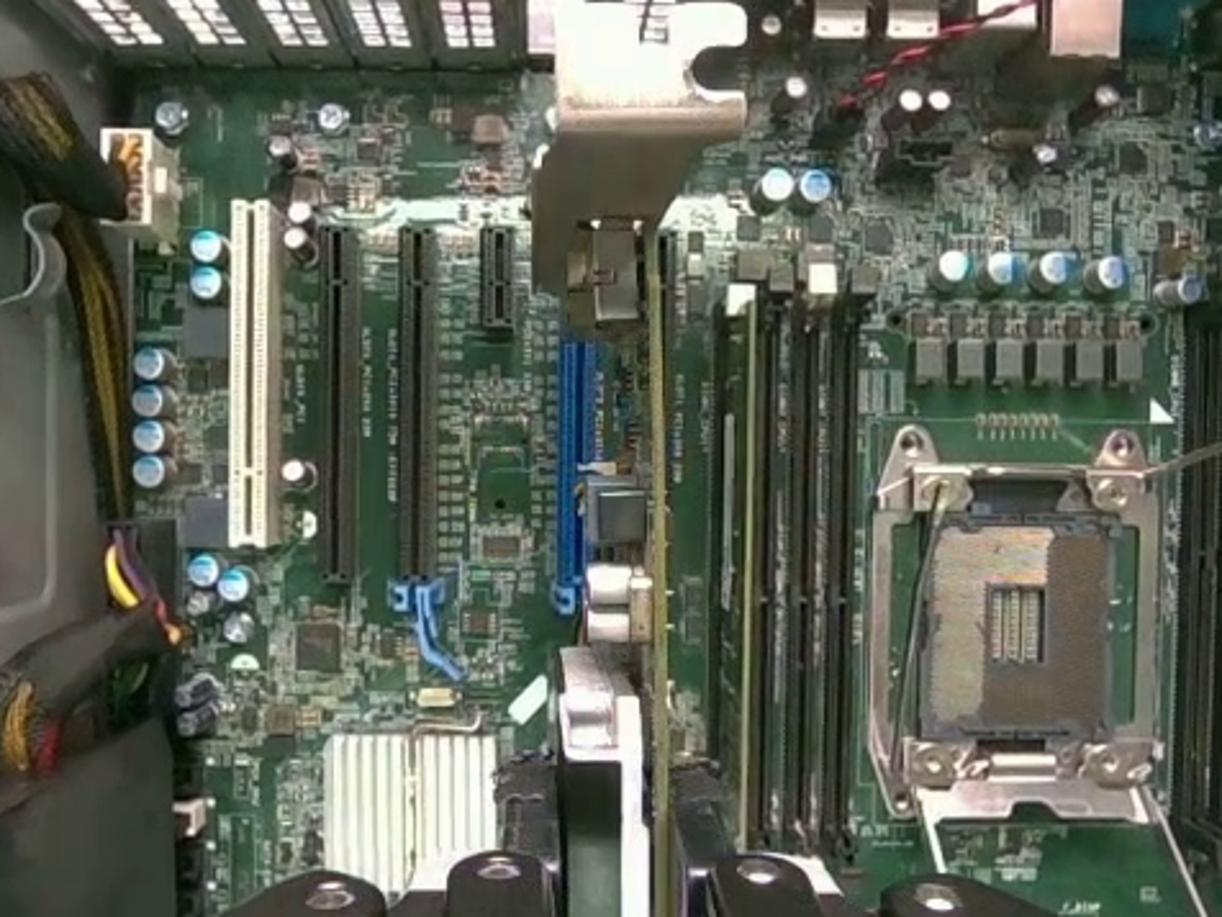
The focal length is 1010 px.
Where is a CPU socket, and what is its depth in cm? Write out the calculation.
Position in the image: (1017, 574)
Edge pixels: (1010, 814), (1014, 464)
Size in pixels = sqrt((1014 - 1010)^2 + (814 - 464)^2) = 350 px
Physical size: about 8.8 cm
Distance from the camera = focal length * physical size / size in pixels = 1010 * 8.8 / 350 = 25.4 cm
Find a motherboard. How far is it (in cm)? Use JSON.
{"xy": [953, 317], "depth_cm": 26.1}
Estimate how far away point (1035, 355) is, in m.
0.259
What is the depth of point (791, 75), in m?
0.259
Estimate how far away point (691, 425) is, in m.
0.262
